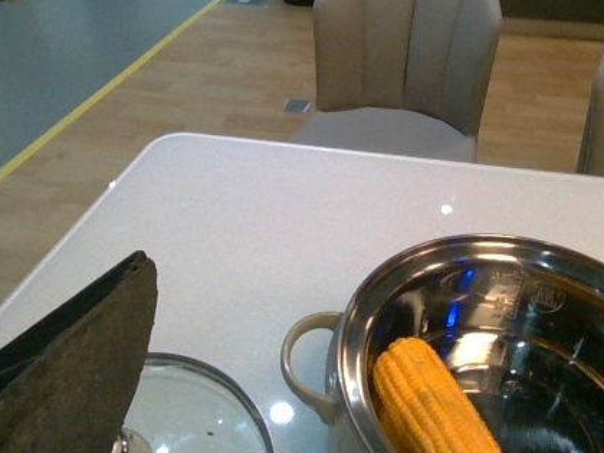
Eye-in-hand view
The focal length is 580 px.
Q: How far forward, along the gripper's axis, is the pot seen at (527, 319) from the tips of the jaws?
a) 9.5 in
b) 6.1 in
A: a
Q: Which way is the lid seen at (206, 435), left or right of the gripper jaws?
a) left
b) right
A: a
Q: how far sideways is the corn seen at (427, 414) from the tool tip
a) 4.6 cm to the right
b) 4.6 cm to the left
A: a
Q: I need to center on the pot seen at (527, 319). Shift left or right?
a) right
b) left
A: a
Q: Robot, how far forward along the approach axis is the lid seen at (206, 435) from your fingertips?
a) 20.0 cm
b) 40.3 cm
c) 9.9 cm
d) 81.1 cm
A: a
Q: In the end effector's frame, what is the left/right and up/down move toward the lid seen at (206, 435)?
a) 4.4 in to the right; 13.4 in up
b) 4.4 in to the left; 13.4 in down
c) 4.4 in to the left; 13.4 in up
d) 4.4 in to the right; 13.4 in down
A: b
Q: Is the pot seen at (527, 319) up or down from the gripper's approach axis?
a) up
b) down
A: b
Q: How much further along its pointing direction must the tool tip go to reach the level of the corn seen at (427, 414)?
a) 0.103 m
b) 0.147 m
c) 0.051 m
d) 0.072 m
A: b
